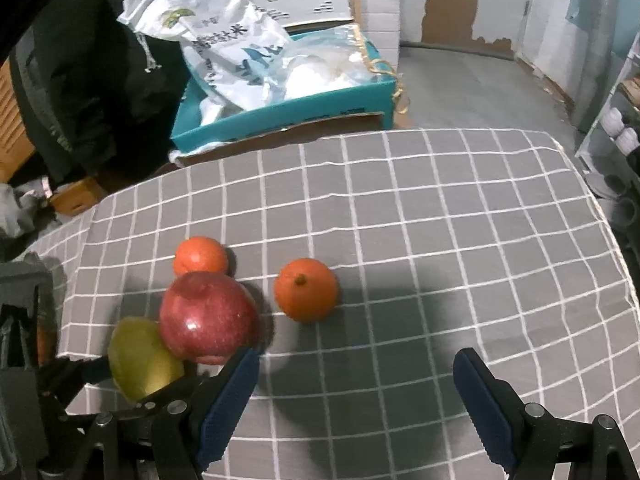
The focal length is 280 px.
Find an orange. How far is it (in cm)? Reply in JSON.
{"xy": [306, 289], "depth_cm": 18.1}
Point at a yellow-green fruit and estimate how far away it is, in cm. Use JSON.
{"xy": [141, 363], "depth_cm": 14.2}
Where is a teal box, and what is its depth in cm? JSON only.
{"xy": [367, 98], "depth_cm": 35.3}
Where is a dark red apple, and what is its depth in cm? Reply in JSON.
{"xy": [210, 316], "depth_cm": 14.7}
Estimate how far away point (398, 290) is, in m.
0.22
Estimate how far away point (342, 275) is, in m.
0.22
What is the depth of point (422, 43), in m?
1.07
